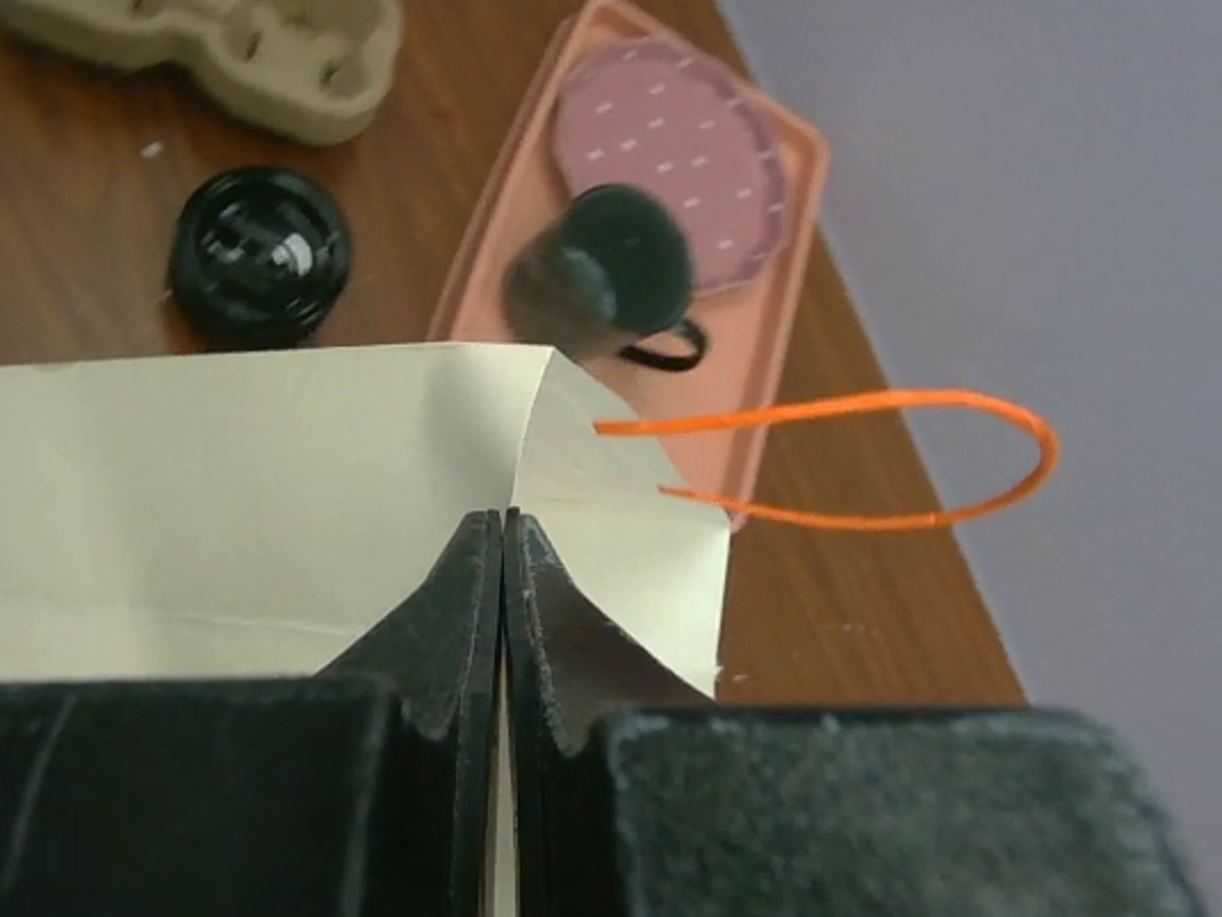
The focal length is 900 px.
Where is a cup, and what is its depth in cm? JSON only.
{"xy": [600, 281], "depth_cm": 51.5}
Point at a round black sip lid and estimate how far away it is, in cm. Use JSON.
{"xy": [261, 242], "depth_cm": 47.1}
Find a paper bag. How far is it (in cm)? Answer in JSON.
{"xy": [185, 514], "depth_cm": 19.4}
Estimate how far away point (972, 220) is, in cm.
63.9
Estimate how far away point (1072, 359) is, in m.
0.61
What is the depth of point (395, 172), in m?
0.58
